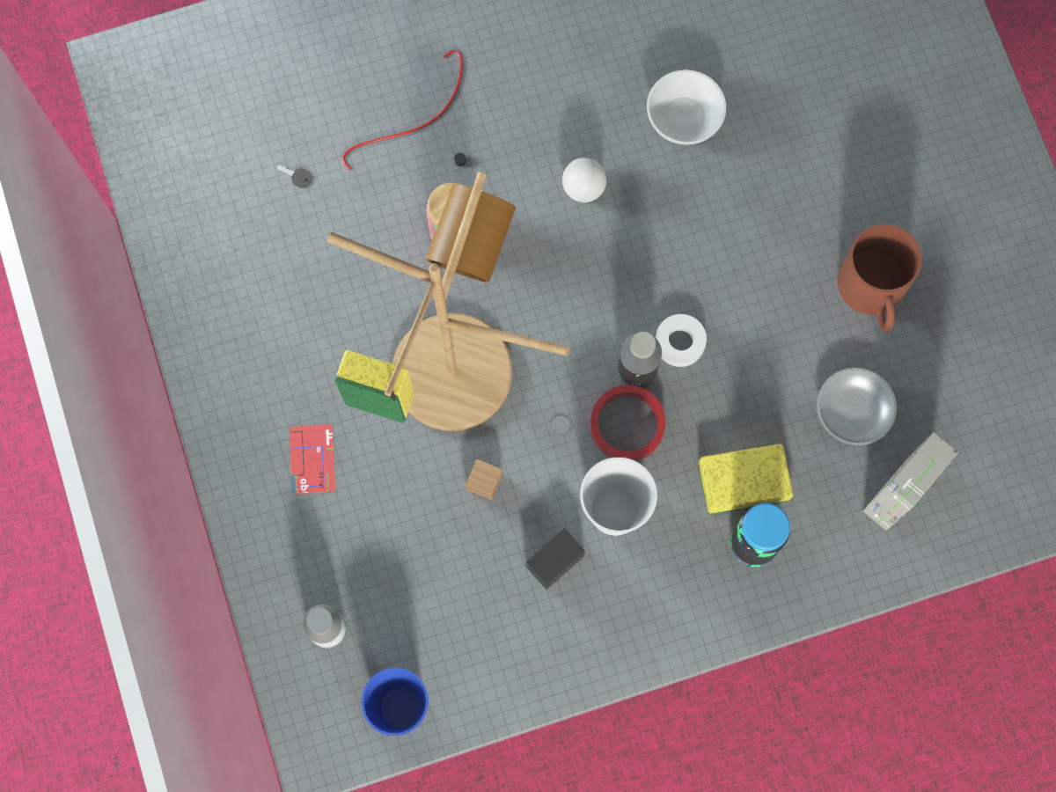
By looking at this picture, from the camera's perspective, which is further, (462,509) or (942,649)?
(942,649)

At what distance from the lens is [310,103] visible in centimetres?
238.5

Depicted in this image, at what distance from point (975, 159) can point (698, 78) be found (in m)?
0.38

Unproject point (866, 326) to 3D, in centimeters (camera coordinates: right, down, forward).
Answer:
(43.1, -8.8, 231.0)

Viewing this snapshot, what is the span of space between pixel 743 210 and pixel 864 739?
950mm

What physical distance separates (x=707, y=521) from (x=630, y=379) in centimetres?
20.0

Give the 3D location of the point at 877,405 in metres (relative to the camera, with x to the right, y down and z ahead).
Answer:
(0.440, 0.012, 2.279)

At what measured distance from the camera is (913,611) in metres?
2.88

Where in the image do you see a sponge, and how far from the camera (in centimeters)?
(371,385), 190.4 centimeters

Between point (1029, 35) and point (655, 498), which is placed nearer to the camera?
point (655, 498)

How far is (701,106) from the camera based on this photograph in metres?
2.38

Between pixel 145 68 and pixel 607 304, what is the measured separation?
69.0 cm

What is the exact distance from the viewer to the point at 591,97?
2.39 metres

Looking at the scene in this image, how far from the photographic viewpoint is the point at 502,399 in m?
2.27

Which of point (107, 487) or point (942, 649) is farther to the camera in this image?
point (942, 649)

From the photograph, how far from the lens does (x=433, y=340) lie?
7.522 ft

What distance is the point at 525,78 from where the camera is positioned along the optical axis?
2393 mm

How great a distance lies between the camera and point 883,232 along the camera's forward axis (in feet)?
7.42
